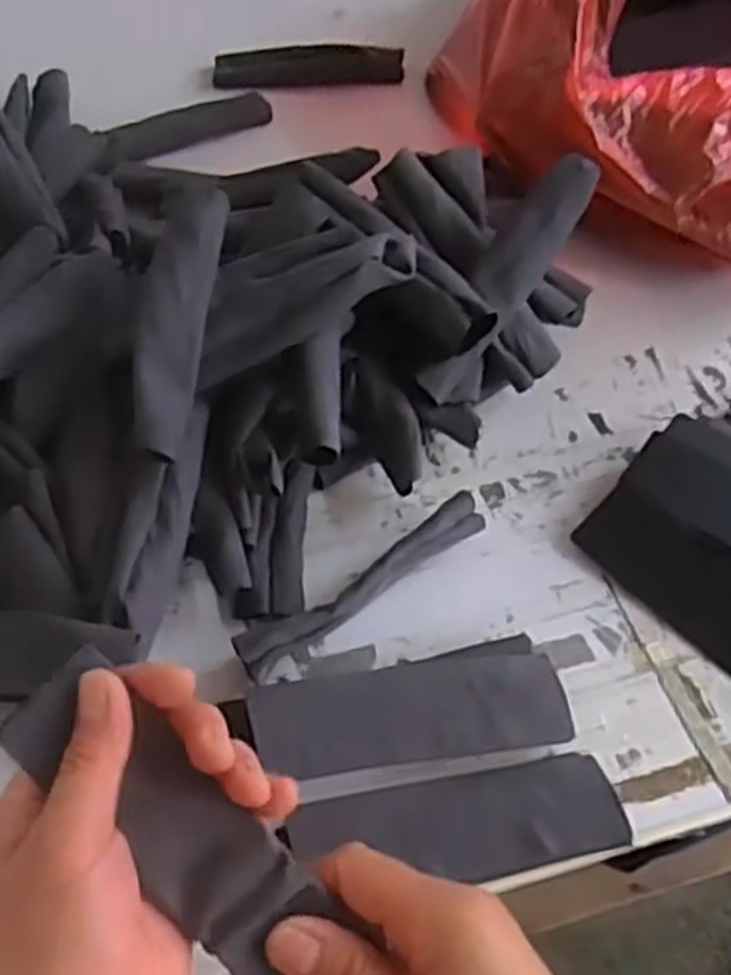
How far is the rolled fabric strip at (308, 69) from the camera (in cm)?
73.8
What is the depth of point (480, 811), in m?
0.424
